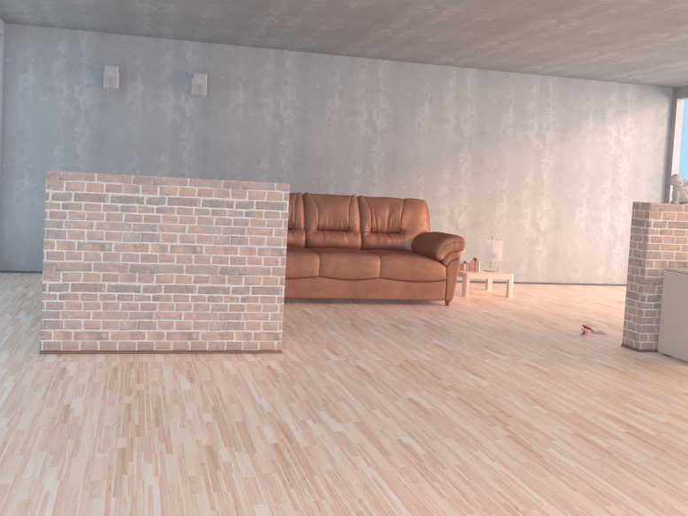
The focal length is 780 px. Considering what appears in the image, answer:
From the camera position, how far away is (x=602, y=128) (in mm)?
9389

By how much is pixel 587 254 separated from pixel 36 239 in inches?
247

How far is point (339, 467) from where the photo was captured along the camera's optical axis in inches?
118

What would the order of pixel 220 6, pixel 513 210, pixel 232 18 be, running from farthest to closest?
pixel 513 210
pixel 232 18
pixel 220 6

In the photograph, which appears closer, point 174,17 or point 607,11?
point 607,11

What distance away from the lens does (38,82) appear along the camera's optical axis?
7726 mm

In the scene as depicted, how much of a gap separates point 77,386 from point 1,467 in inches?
43.2

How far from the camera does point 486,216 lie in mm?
9125

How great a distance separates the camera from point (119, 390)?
3.87 metres

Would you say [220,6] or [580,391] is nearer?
[580,391]

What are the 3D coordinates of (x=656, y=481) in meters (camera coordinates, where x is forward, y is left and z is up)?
(3.04, -1.20, -0.86)

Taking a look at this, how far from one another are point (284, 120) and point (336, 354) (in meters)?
4.09

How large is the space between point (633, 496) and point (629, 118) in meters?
7.48

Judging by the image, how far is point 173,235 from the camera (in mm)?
4642

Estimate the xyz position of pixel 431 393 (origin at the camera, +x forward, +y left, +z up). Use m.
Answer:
(4.14, -0.46, -0.71)

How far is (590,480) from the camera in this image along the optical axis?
3.01m

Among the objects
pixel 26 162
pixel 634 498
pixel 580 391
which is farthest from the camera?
pixel 26 162

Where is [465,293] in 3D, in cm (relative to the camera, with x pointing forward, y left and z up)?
(793, -123, -36)

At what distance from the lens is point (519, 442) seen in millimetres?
3414

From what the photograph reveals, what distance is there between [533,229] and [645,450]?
20.0 ft

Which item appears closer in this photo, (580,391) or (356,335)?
(580,391)

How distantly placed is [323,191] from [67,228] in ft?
14.3

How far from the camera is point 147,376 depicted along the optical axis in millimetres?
4158
